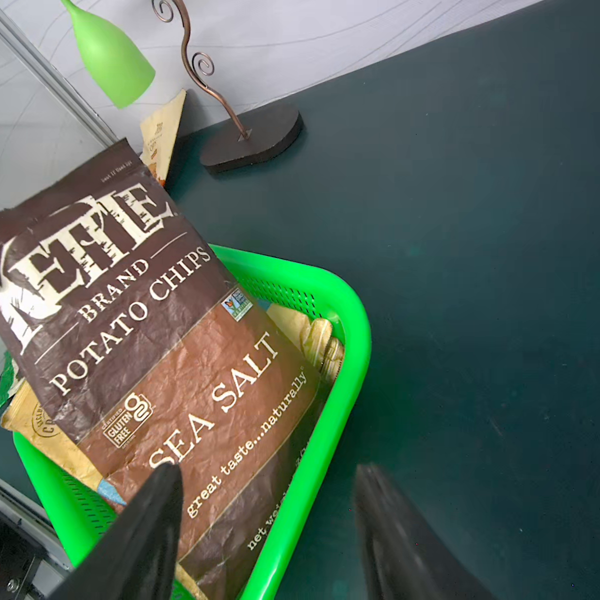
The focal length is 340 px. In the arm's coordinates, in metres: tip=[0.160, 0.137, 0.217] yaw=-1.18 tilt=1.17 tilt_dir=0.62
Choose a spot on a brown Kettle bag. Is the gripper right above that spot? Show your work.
Brown Kettle bag: pixel (145, 333)
Spot straight below the gripper: (399, 538)
Error right in the picture: about -0.118 m
Error up in the picture: about 0.104 m
Picture right, in the arm's axes = (cos(yaw), sin(yaw)) = (cos(-1.18), sin(-1.18)) = (0.381, -0.925)
Picture up, in the arm's axes = (-sin(yaw), cos(yaw)) = (0.925, 0.381)
Move = error right * picture right + error up * picture up = -0.118 * (0.381, -0.925) + 0.104 * (0.925, 0.381) = (0.051, 0.149) m
Goal = tip + move = (0.160, 0.137) + (0.051, 0.149) = (0.211, 0.286) m
Distance to move = sqrt(0.051^2 + 0.149^2) = 0.157 m
Lined up (within 0.02 m)? 0.157 >= 0.02, so no
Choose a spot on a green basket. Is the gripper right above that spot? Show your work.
Green basket: pixel (352, 333)
Spot straight below the gripper: (399, 538)
Error right in the picture: about 0.010 m, after correcting for the viewing angle (in raw pixels, the point is left of the landing spot)
Error up in the picture: about 0.105 m
Picture right, in the arm's axes = (cos(yaw), sin(yaw)) = (cos(-1.18), sin(-1.18)) = (0.381, -0.925)
Picture up, in the arm's axes = (-sin(yaw), cos(yaw)) = (0.925, 0.381)
Move = error right * picture right + error up * picture up = 0.010 * (0.381, -0.925) + 0.105 * (0.925, 0.381) = (0.101, 0.031) m
Goal = tip + move = (0.160, 0.137) + (0.101, 0.031) = (0.261, 0.168) m
Distance to move = sqrt(0.101^2 + 0.031^2) = 0.106 m
Lined up (within 0.02 m)? 0.106 >= 0.02, so no
